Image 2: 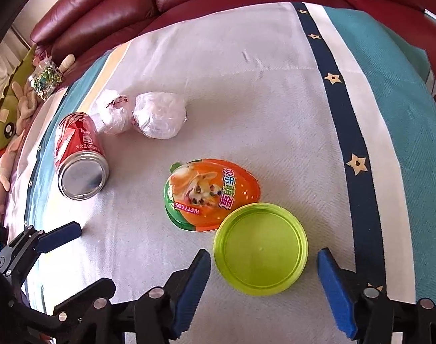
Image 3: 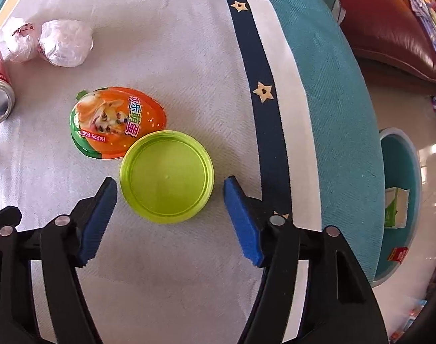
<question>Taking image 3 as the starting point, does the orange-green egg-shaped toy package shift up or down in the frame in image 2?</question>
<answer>down</answer>
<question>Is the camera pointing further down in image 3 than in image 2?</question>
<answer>yes</answer>
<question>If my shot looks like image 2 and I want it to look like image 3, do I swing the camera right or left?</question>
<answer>right</answer>
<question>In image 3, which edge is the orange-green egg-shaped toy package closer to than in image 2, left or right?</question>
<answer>left</answer>
